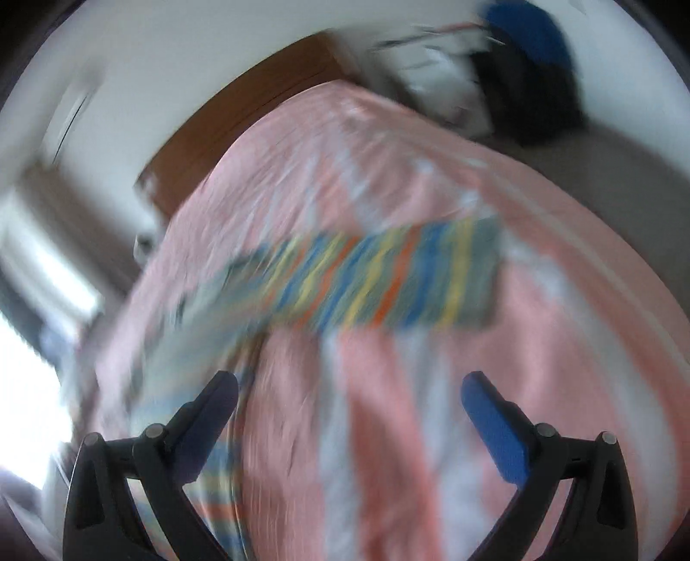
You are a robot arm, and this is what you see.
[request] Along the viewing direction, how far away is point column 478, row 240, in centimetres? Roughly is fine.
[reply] 20cm
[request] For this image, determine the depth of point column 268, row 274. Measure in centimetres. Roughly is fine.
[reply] 35cm
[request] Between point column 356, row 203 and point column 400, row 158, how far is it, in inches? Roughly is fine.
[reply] 5in
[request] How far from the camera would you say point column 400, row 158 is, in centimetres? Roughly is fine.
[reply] 38cm
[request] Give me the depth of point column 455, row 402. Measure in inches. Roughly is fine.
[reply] 5in
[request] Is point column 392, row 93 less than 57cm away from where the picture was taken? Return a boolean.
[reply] False
